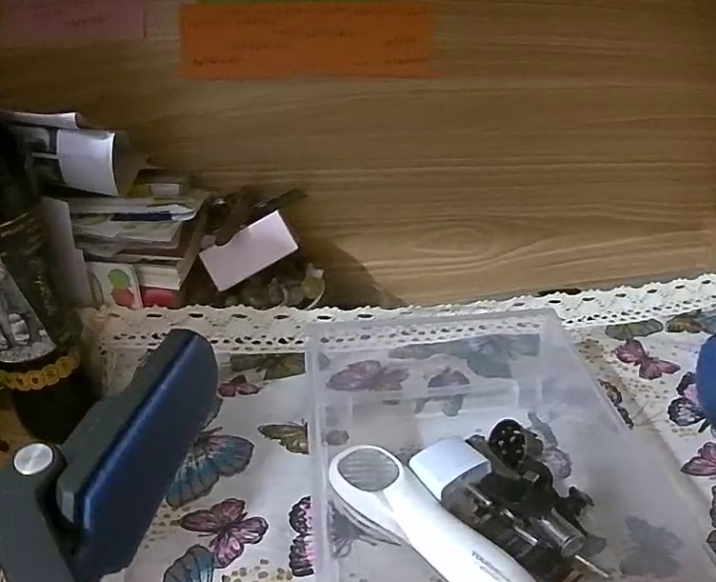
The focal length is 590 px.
Can you tell me whether the surface at x=415, y=54 or the surface at x=610, y=219 is closer to the camera? Answer in JSON.
Answer:
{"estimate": "surface at x=415, y=54"}
depth from camera for the surface at x=420, y=357
In millimeters, please. A rough figure will do. Answer in JSON.
Answer:
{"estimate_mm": 437}
How far apart are the surface at x=371, y=522 and the surface at x=415, y=54 in real space, point to point in millimeters? A rough figure will do. Answer in JSON.
Answer:
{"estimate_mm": 347}
Quick one: depth of the surface at x=371, y=522 in millimeters? A rough figure will do. Answer in JSON.
Answer:
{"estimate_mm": 299}
